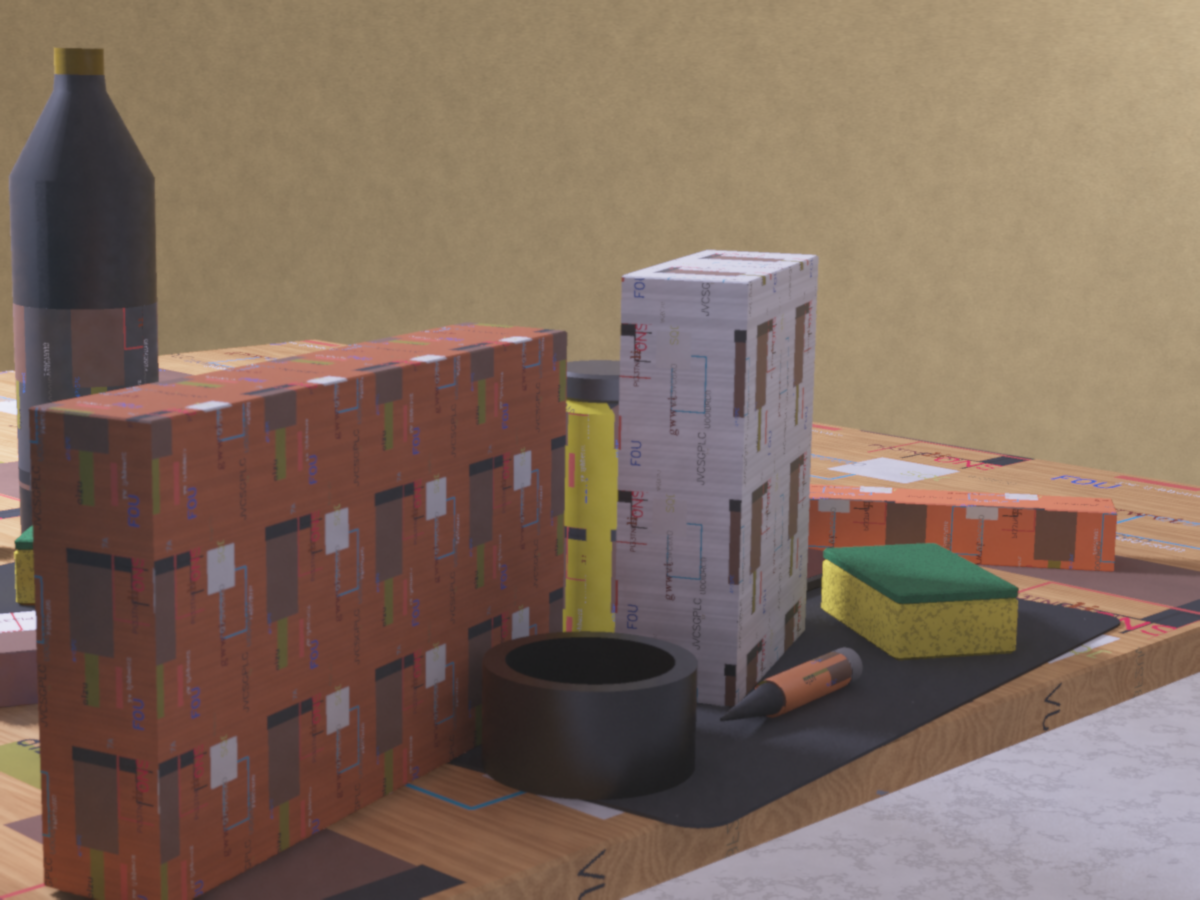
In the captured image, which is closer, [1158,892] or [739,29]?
[1158,892]

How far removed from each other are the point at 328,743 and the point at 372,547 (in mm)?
82

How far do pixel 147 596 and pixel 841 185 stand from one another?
4.14 metres

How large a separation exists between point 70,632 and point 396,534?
161 millimetres

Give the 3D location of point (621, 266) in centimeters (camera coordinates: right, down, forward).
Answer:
(5.2, -44.6, 513.2)

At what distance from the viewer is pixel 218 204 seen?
19.131 feet

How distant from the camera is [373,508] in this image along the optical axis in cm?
86.8

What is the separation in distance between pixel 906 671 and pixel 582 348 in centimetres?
415.2

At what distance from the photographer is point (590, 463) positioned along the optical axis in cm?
109.9

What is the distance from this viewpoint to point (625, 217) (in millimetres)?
5106

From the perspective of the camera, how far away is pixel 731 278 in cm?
100.7

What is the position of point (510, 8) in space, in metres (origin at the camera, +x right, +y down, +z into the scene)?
(-0.220, -1.087, 5.204)

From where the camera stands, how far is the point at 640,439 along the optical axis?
102.3cm

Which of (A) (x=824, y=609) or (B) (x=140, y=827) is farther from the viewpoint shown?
(A) (x=824, y=609)

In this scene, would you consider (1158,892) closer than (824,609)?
No

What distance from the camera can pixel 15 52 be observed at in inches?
243.60

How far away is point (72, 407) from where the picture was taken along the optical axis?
76.2 centimetres
